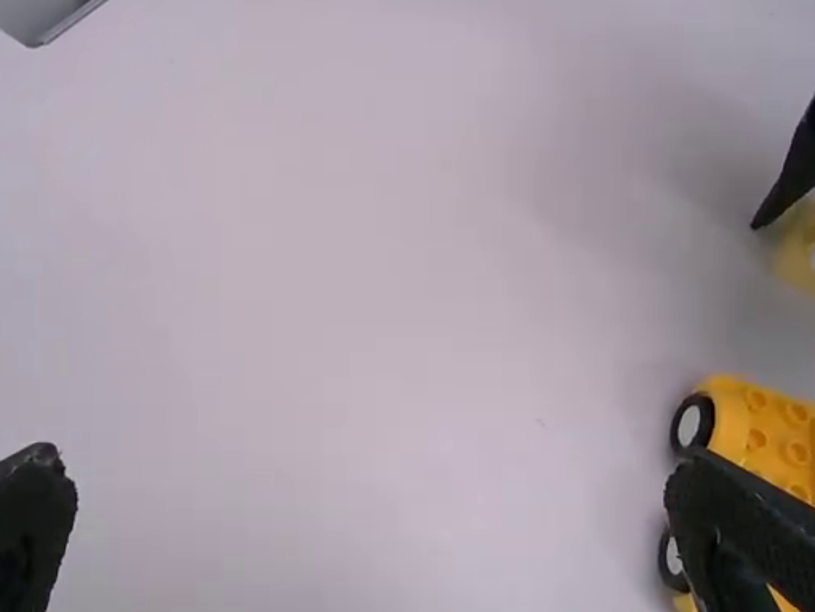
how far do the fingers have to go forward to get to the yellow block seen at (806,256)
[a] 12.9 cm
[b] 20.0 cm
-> b
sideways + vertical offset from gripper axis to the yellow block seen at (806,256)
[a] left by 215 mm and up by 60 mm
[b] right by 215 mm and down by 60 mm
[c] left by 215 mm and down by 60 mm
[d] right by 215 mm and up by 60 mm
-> b
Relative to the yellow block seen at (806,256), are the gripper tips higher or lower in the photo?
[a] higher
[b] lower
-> b
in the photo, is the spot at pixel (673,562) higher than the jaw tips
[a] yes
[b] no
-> b
